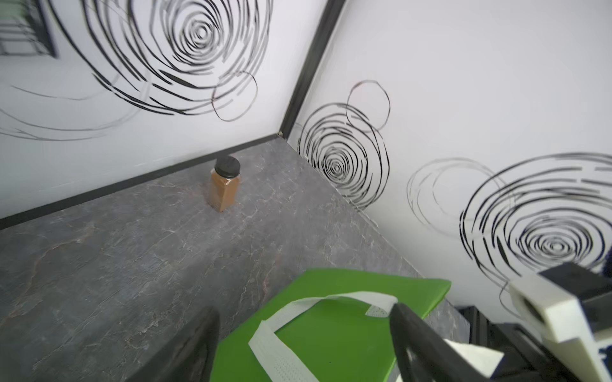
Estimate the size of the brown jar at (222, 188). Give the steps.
Physical span ≈ 11.2 cm
Edges: (218, 211), (229, 156)
Apparent span = √((229 − 218)² + (211 − 156)²) = 56 px
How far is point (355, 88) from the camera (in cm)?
56.1
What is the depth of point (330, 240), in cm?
51.3
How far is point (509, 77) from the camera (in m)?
0.390
